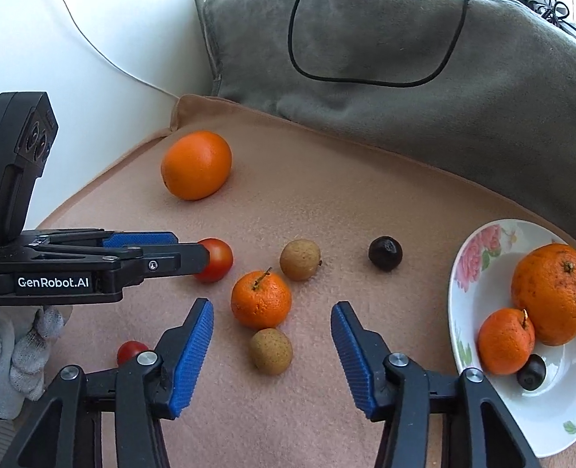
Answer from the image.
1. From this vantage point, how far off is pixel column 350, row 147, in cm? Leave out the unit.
28.8
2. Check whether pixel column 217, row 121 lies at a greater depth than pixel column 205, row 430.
yes
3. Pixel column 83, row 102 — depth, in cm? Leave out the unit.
24.6
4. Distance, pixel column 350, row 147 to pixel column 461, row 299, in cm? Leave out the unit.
20.5
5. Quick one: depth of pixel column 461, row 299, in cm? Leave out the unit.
13.7
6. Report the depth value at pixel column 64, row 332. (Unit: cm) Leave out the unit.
16.2
